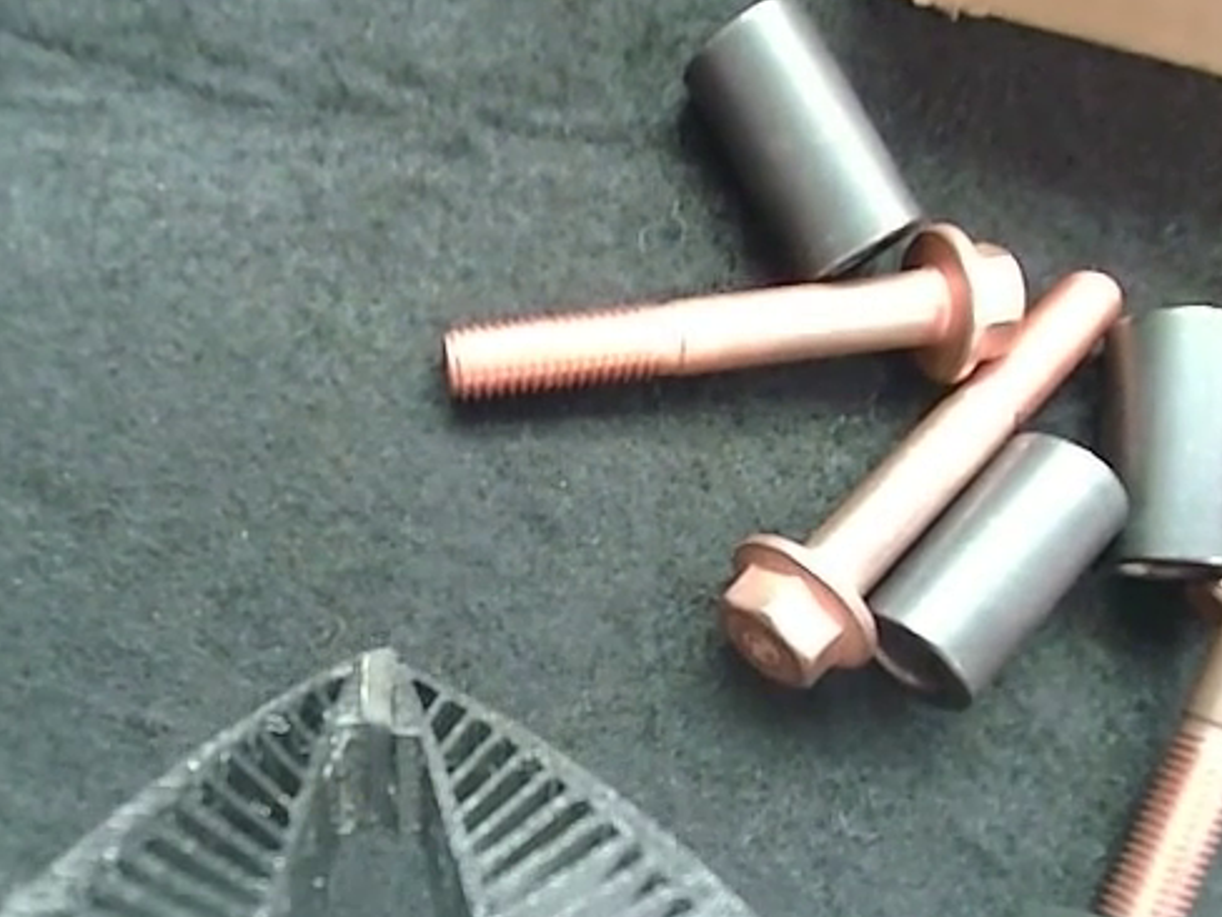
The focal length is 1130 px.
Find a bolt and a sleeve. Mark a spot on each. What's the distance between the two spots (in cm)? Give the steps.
Bolt: at (712, 336), depth: about 14.7 cm
Sleeve: at (800, 103), depth: about 14.8 cm
Offset across the image: about 3.2 cm
Depth offset = 14.8 - 14.7 = 0.1 cm
Distance = sqrt(offset across the image^2 + depth offset^2) = sqrt(3.2^2 + 0.1^2) = 3.2 cm
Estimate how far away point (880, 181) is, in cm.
14.7
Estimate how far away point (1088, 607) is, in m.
0.159
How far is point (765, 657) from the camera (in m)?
0.142
